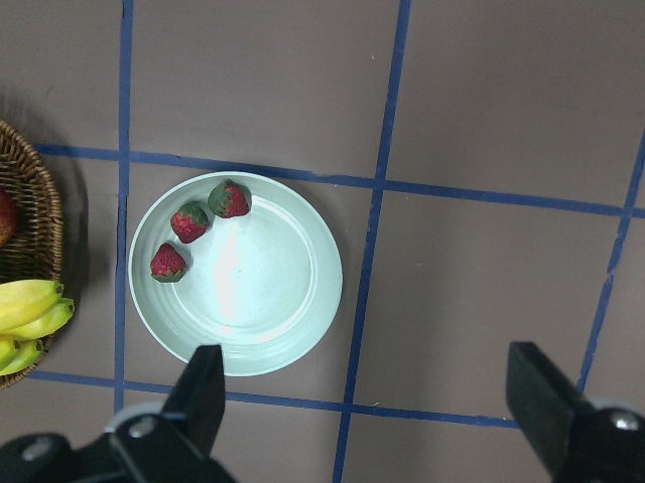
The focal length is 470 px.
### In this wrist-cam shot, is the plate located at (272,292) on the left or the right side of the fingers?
left

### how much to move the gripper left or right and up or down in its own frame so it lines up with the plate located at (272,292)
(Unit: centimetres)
left 7.4 and down 7.1

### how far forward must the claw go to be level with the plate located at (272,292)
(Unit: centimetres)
28.3

